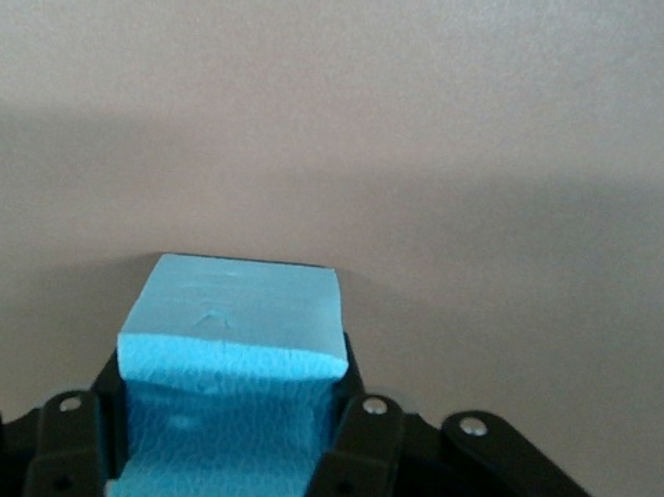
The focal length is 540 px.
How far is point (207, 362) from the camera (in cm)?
12.6
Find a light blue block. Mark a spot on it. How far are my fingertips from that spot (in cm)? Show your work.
Where the fingertips would meet: pixel (236, 375), depth ≈ 16.4 cm
Light blue block: pixel (233, 360), depth ≈ 12.6 cm
Ahead = object depth − fingertip depth = 12.6 − 16.4 = -3.8 cm
Right of the fingertips ≈ 0.2 cm
Down from the fingertips ≈ -1.8 cm
Straight-line distance = √(ahead² + right² + down²) = √((-3.8)² + 0.2² + (-1.8)²) = 4.2 cm
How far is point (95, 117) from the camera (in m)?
0.175
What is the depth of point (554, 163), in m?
0.179
